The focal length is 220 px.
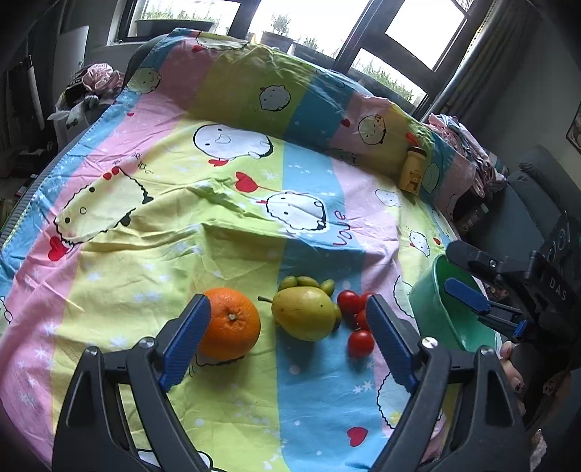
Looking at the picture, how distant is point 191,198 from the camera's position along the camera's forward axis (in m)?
0.263

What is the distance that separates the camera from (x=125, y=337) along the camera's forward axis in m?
0.131

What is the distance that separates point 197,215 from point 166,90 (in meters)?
0.382

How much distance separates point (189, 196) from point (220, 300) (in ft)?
0.515

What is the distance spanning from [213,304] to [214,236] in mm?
92

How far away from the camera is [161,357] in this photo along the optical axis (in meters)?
0.062

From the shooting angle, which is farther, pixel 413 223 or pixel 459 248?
pixel 413 223

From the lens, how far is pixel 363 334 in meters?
0.223

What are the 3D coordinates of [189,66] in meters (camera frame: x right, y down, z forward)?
(-0.242, -0.407, 0.371)

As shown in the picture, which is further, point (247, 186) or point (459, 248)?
point (247, 186)

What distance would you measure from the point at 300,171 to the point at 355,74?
1095 millimetres

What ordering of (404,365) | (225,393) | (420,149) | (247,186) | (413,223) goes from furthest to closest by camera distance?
1. (420,149)
2. (413,223)
3. (247,186)
4. (225,393)
5. (404,365)

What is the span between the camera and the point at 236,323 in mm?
163

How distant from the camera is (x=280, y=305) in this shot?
0.675ft

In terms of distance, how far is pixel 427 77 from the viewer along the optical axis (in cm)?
92.0

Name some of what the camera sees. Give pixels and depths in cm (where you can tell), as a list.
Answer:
- bowl (436, 309): 22.3 cm
- dark chair (527, 203)
- covered pillow (276, 91): 45.6 cm
- yellow bottle (411, 171): 54.5 cm
- yellow-green pear (304, 313): 19.2 cm

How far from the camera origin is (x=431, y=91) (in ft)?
3.258

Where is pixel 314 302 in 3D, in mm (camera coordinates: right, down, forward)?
(21, 59, 197)
